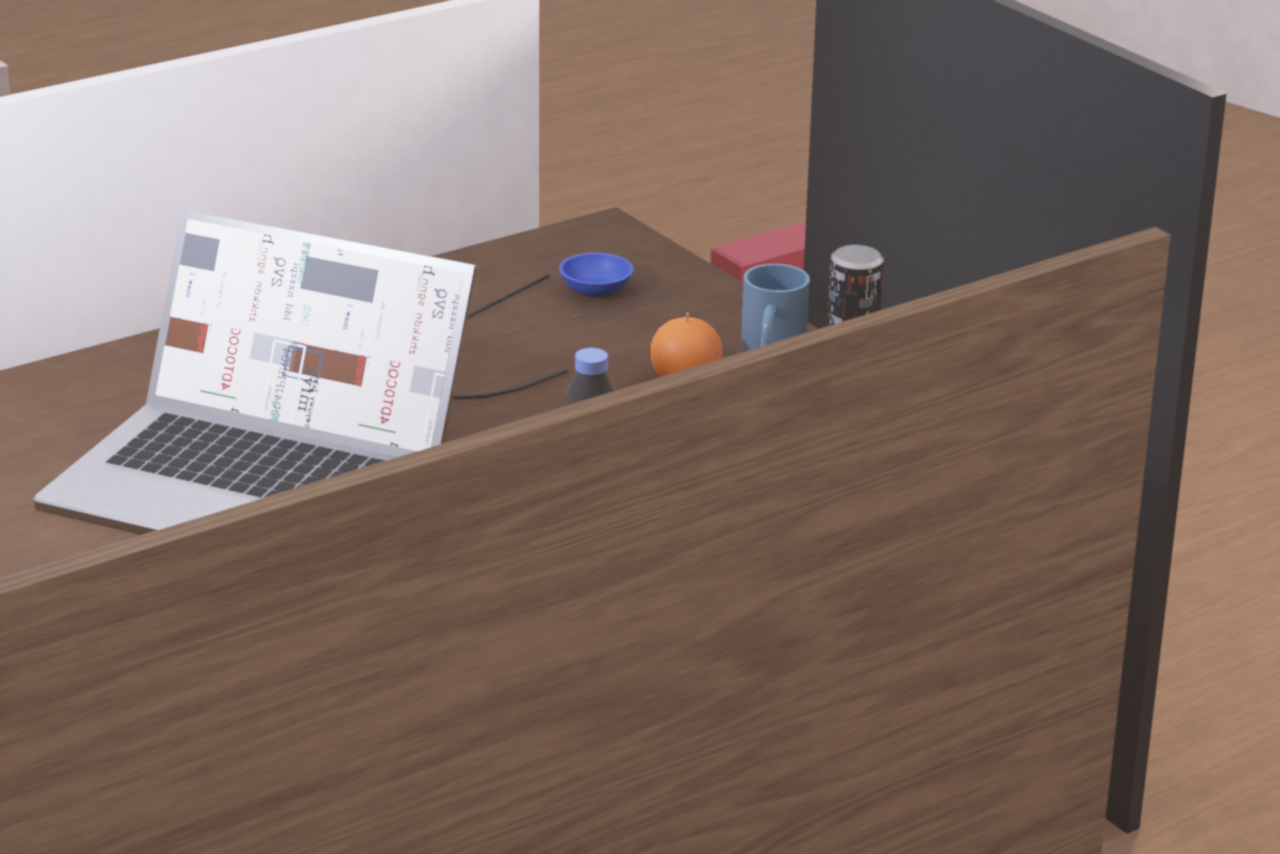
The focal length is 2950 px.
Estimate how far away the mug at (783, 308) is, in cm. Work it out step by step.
Real size ≈ 6.5 cm
Opposite edges: (743, 307), (807, 310)
Apparent size = sqrt((807 - 743)^2 + (310 - 307)^2) = 64 px
Distance = focal length * real size / apparent size = 2950 * 6.5 / 64 = 299.6 cm
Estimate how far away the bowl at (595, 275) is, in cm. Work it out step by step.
Real size ≈ 7.6 cm
Opposite edges: (561, 275), (631, 275)
Apparent size = 631 - 561 = 70 px
Distance = focal length * real size / apparent size = 2950 * 7.6 / 70 = 320.3 cm
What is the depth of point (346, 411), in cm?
285.9
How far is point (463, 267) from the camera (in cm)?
282.2
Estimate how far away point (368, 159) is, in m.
3.400
